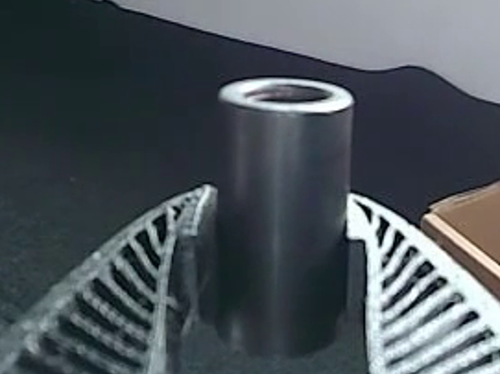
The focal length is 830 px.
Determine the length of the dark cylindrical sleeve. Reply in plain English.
Roughly 1.6 inches.
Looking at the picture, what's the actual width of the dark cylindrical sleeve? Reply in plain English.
roughly 0.7 inches
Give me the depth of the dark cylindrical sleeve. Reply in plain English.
Looks like 4.5 inches.
